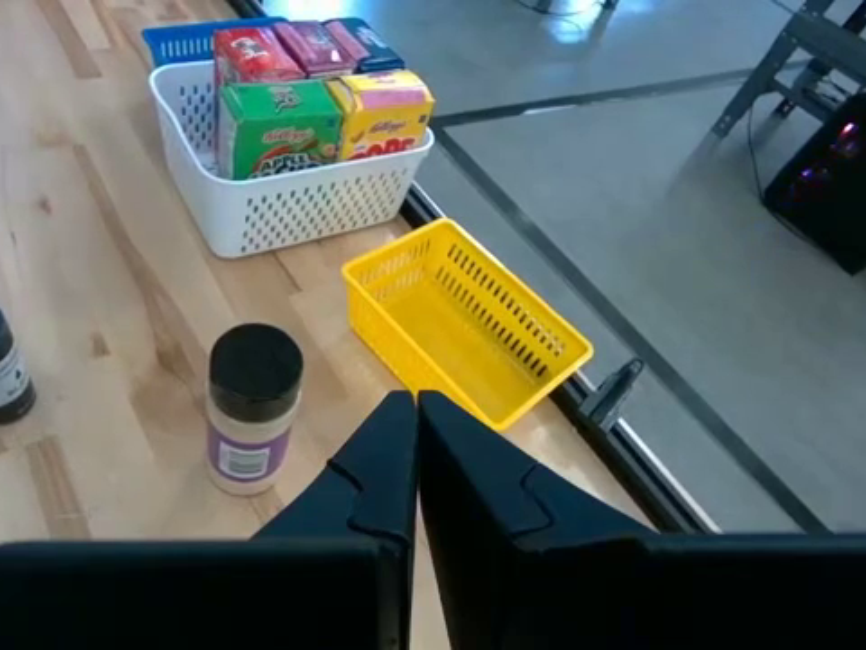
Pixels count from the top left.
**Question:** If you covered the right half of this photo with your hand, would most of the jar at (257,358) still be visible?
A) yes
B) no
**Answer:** A)

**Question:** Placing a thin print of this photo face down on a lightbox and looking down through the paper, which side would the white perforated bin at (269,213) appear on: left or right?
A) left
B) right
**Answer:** B)

